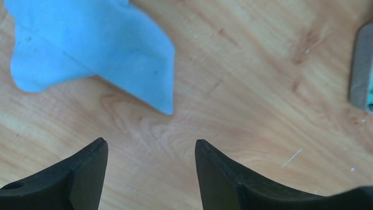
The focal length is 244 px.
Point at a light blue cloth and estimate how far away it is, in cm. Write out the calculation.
Position in the image: (90, 48)
Edge pixels: (14, 45), (172, 45)
Span in pixels = 172 - 14 = 158 px
Real span ≈ 9.6 cm
Distance = focal length × real span / span in pixels = 244 × 9.6 / 158 = 14.8 cm
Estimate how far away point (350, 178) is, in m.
0.23
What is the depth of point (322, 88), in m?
0.19
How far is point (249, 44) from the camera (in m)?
0.17
